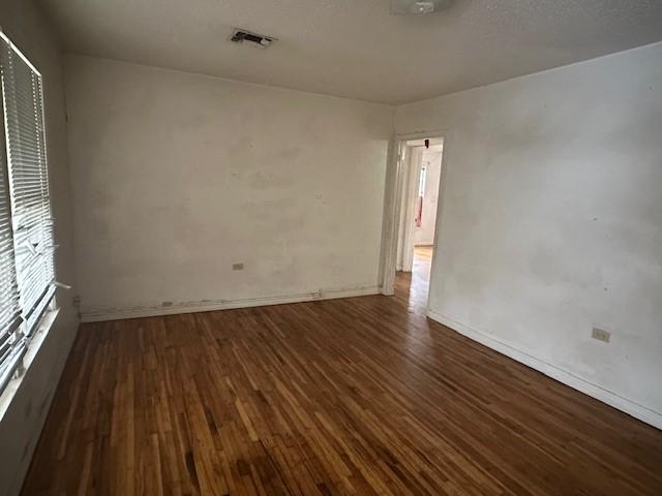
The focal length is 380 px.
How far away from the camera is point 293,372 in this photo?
3.09m

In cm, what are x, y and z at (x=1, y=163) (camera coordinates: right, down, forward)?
(-153, -39, 178)

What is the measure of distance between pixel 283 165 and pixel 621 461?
3928 mm

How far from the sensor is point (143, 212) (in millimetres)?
3938

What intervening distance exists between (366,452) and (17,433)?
69.3 inches

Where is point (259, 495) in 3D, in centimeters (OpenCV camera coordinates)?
(-35, 122, 187)

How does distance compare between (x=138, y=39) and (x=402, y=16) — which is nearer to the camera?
(x=402, y=16)

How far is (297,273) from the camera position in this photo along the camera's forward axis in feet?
15.9

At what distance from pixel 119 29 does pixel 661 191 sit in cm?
396

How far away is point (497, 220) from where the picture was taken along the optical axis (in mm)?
3709

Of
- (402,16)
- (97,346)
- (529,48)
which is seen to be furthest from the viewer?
(97,346)

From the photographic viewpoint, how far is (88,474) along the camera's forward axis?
1.96m

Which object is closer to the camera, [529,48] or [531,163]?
[529,48]

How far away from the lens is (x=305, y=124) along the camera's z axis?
457 cm

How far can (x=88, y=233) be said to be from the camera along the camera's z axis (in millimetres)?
3736

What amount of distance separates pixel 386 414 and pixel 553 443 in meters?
1.05

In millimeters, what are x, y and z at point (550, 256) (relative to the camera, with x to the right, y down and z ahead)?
(1870, 75, 3248)

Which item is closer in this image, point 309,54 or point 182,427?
point 182,427

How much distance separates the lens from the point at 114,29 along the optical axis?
2.80 m

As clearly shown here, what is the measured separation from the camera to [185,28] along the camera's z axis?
2688 mm

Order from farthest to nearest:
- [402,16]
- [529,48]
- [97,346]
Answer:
[97,346], [529,48], [402,16]

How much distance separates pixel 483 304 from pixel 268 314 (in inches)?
92.0

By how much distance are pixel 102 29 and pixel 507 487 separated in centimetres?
397
